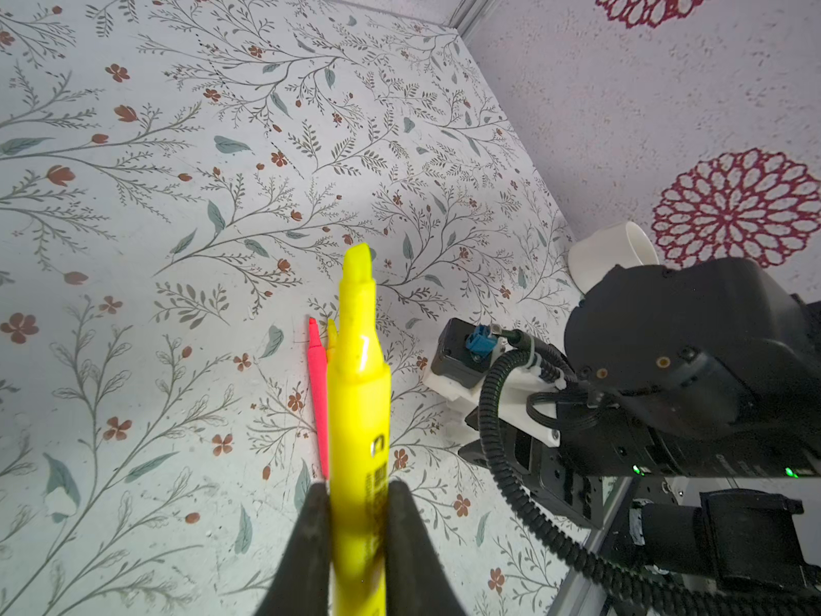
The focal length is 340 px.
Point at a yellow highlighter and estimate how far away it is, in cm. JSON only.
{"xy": [357, 379], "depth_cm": 7.4}
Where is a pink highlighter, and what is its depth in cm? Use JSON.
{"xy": [316, 353], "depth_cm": 28.0}
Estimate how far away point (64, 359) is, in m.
0.210
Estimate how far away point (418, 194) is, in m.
0.432
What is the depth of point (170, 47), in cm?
32.6
